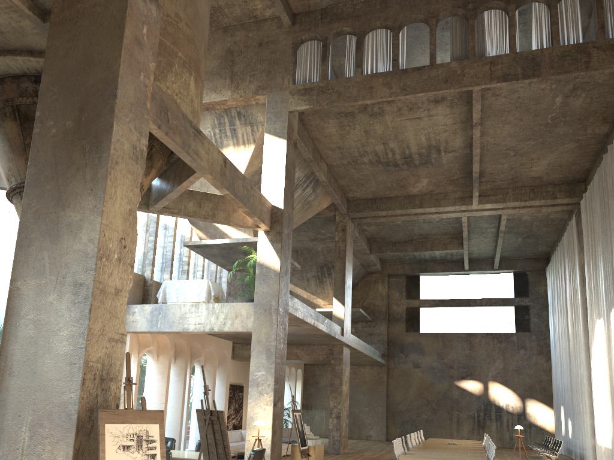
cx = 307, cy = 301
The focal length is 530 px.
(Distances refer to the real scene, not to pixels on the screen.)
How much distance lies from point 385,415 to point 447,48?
17.1 meters

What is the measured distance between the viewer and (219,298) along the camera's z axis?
1455 cm

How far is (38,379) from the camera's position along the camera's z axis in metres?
5.28

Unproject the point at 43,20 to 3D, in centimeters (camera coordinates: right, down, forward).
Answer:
(-337, -360, 673)

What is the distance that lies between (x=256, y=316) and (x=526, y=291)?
1881cm

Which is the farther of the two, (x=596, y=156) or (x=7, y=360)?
(x=596, y=156)

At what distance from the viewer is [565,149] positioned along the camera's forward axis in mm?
15534

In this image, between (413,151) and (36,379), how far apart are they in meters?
13.4

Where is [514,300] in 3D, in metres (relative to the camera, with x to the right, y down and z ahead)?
(10.46, -0.04, 26.60)

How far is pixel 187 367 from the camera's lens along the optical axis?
57.1 feet

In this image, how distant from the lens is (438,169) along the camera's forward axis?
677 inches

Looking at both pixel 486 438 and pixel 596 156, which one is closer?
pixel 486 438

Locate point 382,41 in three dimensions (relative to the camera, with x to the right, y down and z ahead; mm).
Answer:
(1878, -6432, 13044)

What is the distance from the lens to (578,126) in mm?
14284

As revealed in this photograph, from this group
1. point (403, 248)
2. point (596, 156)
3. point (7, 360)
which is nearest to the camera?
point (7, 360)

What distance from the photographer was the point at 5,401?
5350mm

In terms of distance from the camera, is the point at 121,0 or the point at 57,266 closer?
the point at 57,266

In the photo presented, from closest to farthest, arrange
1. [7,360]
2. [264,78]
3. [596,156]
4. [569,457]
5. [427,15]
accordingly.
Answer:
[7,360] → [427,15] → [264,78] → [596,156] → [569,457]

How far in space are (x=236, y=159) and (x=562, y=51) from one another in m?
8.28

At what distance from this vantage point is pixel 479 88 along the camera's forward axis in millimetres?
11894

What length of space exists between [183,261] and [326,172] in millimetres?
5468

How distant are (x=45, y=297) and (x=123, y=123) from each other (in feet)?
6.78

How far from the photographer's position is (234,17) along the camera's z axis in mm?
13847
